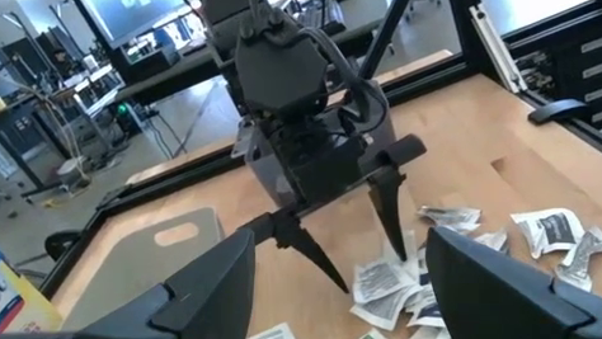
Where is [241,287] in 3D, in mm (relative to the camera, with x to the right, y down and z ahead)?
(-13, 26, 90)

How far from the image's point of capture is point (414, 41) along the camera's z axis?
3.177 m

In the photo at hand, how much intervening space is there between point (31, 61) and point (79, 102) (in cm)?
72.3

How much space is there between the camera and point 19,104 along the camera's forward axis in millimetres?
4032

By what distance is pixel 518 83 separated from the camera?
56.1 cm

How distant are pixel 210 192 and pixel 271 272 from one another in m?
0.281

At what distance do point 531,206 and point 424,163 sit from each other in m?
0.148

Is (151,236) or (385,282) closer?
(385,282)

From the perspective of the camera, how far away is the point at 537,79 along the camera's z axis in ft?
2.190

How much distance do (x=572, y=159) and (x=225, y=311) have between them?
43.1cm

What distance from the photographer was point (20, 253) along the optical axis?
3.007 metres

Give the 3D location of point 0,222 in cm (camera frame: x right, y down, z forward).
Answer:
(-287.7, 51.1, 388.3)

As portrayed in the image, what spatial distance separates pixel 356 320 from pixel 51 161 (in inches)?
190.25

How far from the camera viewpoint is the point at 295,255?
1.483 ft

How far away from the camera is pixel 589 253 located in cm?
30.1

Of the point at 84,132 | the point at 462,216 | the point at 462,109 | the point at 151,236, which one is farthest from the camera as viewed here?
the point at 84,132

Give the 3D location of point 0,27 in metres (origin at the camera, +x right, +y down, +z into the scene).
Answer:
(-3.254, -1.540, 4.393)

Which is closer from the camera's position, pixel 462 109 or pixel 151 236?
pixel 151 236

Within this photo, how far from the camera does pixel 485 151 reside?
1.550ft

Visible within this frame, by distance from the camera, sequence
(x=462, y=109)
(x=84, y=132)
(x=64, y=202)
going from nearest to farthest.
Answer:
(x=462, y=109) < (x=64, y=202) < (x=84, y=132)

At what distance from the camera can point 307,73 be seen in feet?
0.943

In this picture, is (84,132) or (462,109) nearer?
(462,109)

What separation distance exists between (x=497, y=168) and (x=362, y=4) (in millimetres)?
879
